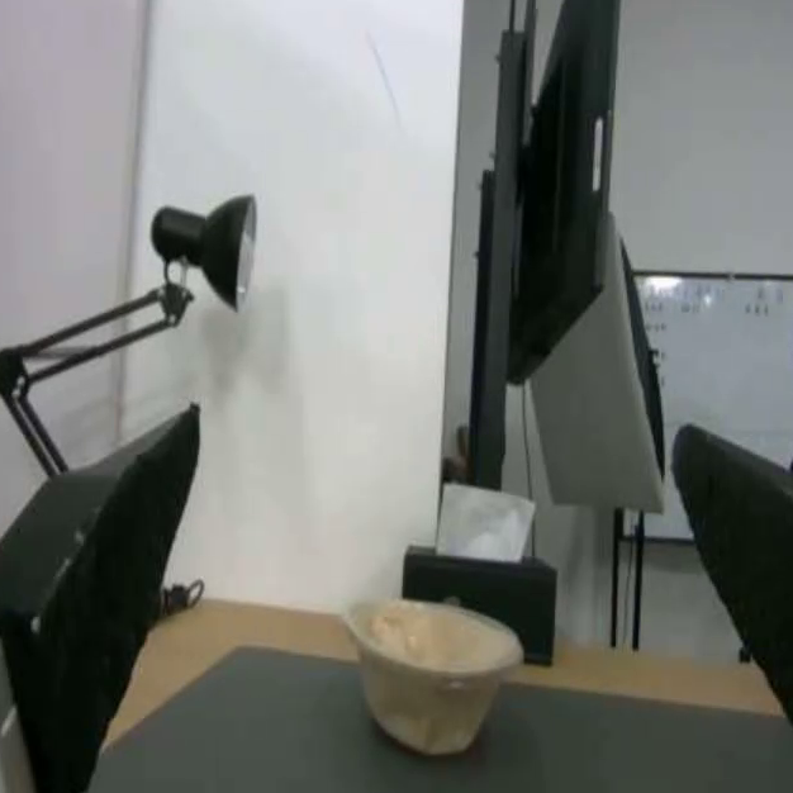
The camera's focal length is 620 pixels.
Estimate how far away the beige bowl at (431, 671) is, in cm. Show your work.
Physical size ≈ 14.2 cm
Edges: (345, 620), (490, 706)
Apparent size = √((490 - 345)² + (706 - 620)²) = 169 px
Distance = focal length · physical size / apparent size = 620 · 14.2 / 169 = 52.1 cm
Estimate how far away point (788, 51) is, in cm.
285.6
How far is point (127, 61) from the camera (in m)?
1.01
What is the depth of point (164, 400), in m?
1.02
